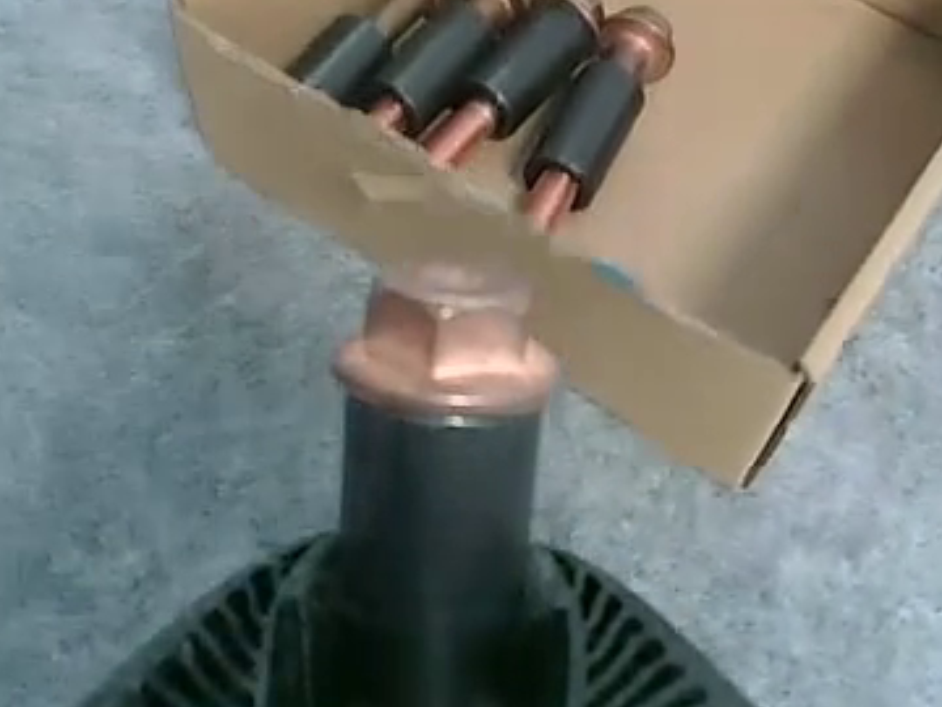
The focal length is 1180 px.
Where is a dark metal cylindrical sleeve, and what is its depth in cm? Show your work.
Position in the image: (590, 119)
Edges: (550, 113), (618, 147)
Size in the image = √((618 − 550)² + (147 − 113)²) = 76 px
Real size ≈ 1.8 cm
Depth = focal length × real size / size in the image = 1180 × 1.8 / 76 = 27.9 cm
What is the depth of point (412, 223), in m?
0.249
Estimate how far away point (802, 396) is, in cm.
21.1
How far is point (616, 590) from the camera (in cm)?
11.4
